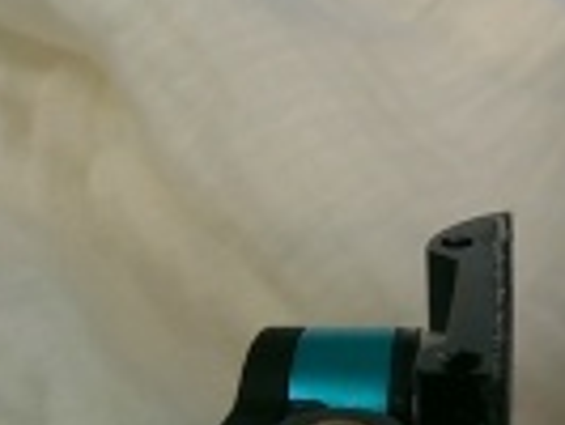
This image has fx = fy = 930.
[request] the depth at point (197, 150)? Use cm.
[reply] ~13.5 cm.
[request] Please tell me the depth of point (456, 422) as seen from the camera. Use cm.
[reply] ~7.2 cm.
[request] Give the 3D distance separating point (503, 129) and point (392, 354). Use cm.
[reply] ~8.8 cm.
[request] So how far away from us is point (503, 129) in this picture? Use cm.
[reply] ~15.7 cm.
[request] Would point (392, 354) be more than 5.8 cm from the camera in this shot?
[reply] Yes.
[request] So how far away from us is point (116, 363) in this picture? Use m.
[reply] ~0.121 m.
